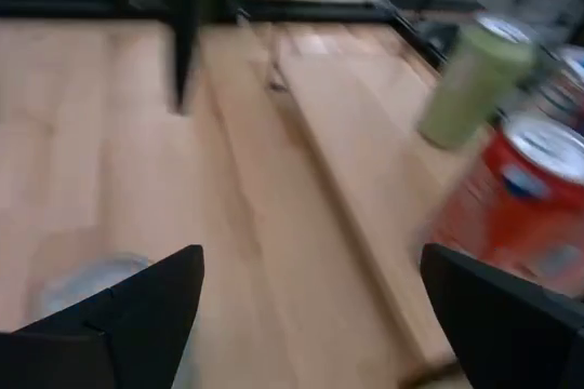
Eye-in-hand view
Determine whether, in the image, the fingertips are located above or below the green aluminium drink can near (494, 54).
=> The fingertips appear below the green aluminium drink can near (494, 54) in the image.
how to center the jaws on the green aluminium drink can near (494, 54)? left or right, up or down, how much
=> 174 mm right and 66 mm up, then it's aligned.
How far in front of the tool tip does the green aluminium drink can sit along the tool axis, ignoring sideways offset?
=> 235 mm in the pointing direction.
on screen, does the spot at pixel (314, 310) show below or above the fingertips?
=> The spot at pixel (314, 310) appears below the fingertips in the image.
